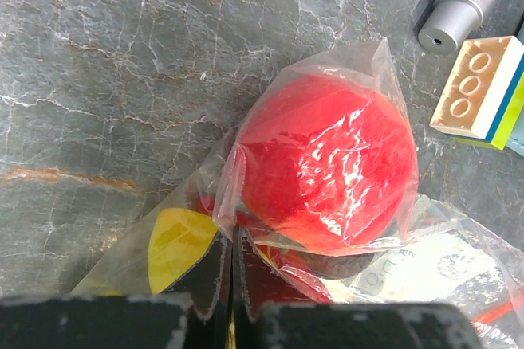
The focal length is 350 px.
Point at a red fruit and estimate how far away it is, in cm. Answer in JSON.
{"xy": [325, 147], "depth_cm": 12.4}
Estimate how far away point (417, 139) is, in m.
0.25
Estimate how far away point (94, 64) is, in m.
0.14
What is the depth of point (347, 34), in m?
0.20
